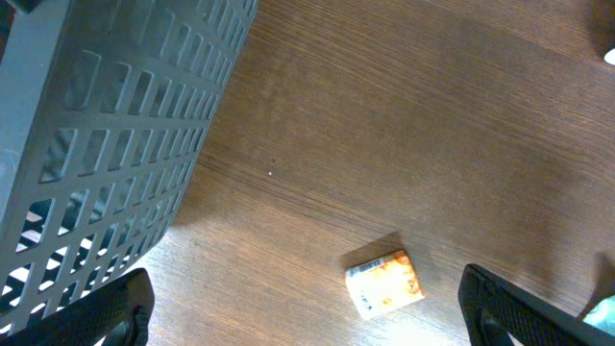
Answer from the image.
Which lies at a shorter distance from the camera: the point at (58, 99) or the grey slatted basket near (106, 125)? The point at (58, 99)
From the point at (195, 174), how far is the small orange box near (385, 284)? 10.2 in
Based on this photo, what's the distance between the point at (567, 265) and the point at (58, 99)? 18.9 in
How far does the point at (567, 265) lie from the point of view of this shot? 14.0 in
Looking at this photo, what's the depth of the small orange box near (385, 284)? 13.8 in
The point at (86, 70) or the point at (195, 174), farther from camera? The point at (195, 174)
